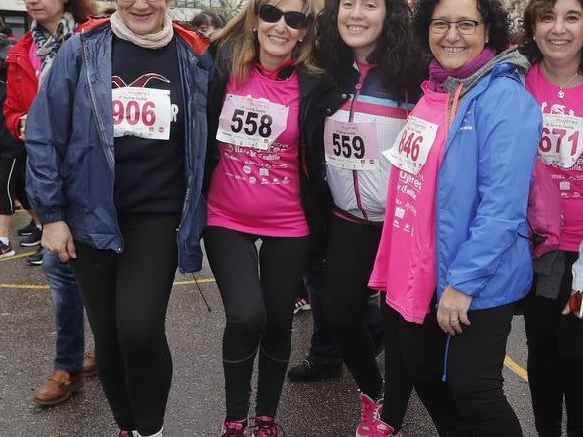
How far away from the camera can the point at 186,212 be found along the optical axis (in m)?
3.20

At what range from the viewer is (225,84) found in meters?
3.31

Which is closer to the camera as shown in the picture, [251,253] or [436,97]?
[436,97]

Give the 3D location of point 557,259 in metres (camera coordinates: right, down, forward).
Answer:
(0.97, 0.15, 2.77)

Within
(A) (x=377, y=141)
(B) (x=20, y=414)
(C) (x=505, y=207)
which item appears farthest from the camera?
(B) (x=20, y=414)

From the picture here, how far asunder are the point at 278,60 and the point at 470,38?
35.4 inches

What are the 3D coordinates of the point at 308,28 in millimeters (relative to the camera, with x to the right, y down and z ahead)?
(77, -790, 3283)

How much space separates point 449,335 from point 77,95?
1652 mm

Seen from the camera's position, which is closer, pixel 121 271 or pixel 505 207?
pixel 505 207

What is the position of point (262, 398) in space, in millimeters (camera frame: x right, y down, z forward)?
(-117, 789, 3550)

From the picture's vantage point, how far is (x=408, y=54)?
3.06 metres

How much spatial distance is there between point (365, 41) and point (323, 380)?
6.87 ft

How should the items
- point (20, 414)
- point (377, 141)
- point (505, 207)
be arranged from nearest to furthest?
point (505, 207) < point (377, 141) < point (20, 414)

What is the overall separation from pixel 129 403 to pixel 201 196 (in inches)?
35.9

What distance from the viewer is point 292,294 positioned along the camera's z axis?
11.1 feet

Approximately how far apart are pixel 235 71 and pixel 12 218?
6590mm

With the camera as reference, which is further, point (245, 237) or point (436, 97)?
point (245, 237)

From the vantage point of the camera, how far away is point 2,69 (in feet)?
22.4

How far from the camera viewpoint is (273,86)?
3267mm

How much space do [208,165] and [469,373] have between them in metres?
1.39

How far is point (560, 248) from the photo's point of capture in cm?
281

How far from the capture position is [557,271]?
2.77m

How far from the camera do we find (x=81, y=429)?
3.91m
